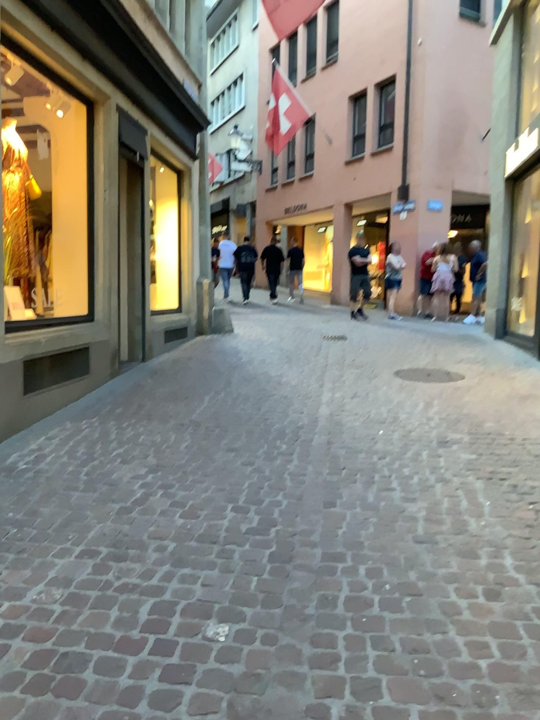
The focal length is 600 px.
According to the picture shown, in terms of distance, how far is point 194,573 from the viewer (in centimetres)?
230

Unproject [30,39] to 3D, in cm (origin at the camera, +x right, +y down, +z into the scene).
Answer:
(-158, -208, 398)

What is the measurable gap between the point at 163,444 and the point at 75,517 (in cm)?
110

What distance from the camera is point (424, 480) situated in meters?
3.24

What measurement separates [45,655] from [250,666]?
627 mm

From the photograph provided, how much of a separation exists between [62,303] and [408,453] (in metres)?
2.98

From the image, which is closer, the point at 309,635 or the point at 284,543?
the point at 309,635

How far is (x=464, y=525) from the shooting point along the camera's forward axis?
2703 millimetres

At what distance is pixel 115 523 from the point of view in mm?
2705

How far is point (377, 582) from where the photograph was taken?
2.25 m

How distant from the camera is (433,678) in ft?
5.74

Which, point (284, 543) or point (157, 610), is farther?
point (284, 543)

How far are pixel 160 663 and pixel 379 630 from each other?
71cm

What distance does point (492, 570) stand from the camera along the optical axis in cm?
232

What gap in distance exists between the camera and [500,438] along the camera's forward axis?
154 inches

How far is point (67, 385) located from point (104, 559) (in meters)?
2.60

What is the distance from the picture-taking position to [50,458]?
138 inches

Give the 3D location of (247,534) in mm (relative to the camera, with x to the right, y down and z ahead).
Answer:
(-94, 803, 2639)

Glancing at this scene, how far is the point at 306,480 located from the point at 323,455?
420mm

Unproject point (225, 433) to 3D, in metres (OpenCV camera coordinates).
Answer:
(-0.30, 0.55, 4.08)
